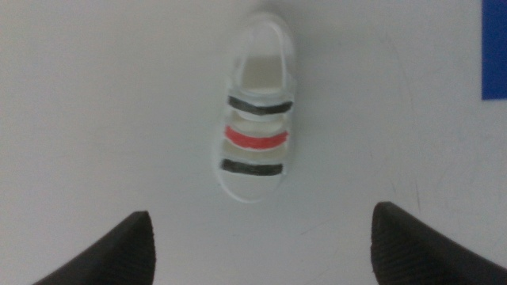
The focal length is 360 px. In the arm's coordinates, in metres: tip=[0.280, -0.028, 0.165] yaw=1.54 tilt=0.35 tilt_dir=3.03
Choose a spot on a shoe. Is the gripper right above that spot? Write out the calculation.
Shoe: at (256, 107)
Spot straight below the gripper: (257, 179)
Offset right in the image ~ 0.001 m
Offset up in the image ~ 0.047 m
Image right, in the arm's axes = (cos(yaw), sin(yaw)) = (cos(1.54), sin(1.54)) = (0.031, 1.000)
Image up, in the arm's axes = (-sin(yaw), cos(yaw)) = (-1.000, 0.031)
Move = offset right * image right + offset up * image up = 0.001 * (0.031, 1.000) + 0.047 * (-1.000, 0.031) = (-0.047, 0.002) m
Goal = tip + move = (0.280, -0.028) + (-0.047, 0.002) = (0.233, -0.026) m
Length of the move = sqrt((-0.047)**2 + 0.002**2) = 0.047 m
Lined up (within 0.02 m)? 0.047 >= 0.02, so no
